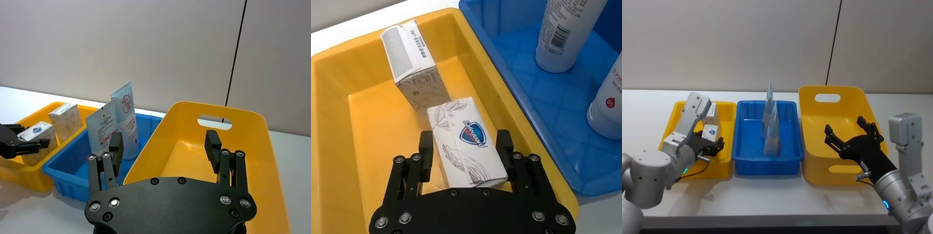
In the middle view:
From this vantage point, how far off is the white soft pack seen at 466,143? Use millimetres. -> Its depth is about 146 millimetres.
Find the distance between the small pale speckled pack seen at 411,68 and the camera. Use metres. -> Depth: 0.159 metres.
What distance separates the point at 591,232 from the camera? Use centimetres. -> It's 20.7 centimetres away.
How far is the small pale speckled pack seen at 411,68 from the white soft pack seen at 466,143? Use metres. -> Close to 0.065 metres.
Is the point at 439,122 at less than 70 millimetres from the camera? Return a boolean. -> False
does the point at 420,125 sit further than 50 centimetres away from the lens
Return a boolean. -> False
